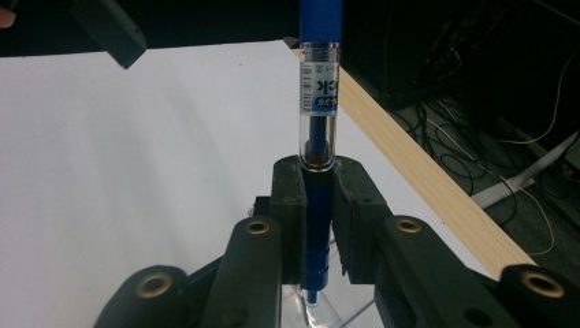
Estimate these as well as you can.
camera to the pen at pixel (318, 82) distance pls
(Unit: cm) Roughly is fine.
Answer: approximately 8 centimetres
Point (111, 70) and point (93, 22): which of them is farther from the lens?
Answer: point (111, 70)
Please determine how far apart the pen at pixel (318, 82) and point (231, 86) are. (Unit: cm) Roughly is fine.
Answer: approximately 36 centimetres
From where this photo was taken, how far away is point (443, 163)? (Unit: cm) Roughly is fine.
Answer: approximately 142 centimetres
